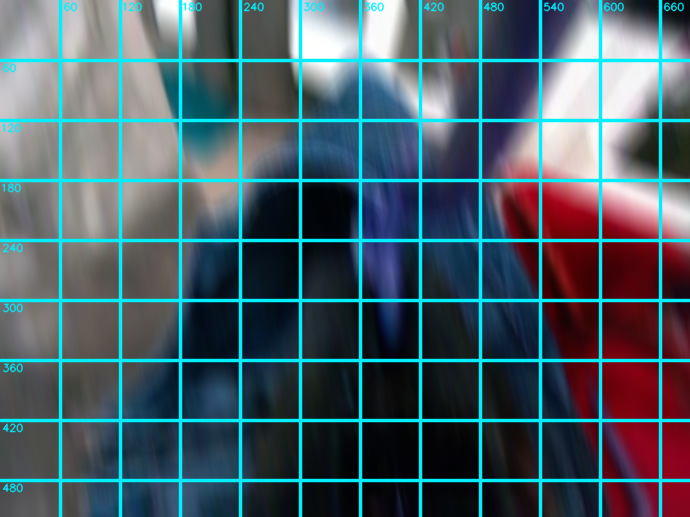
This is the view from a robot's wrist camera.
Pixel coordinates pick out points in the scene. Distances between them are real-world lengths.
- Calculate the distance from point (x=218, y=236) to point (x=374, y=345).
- Just about 6.4 cm.
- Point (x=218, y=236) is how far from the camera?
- I'd estimate 11.4 cm.
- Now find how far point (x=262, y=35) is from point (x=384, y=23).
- About 51.8 cm.
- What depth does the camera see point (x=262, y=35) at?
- Depth: 102.3 cm.
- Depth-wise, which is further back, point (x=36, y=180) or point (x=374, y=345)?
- The more distant is point (x=36, y=180).
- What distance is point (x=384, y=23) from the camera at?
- It's about 61.1 cm away.
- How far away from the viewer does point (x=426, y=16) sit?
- I'd estimate 60.8 cm.
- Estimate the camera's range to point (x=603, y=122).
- The depth is 54.3 cm.
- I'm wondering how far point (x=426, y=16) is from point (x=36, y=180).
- roughly 54.8 cm
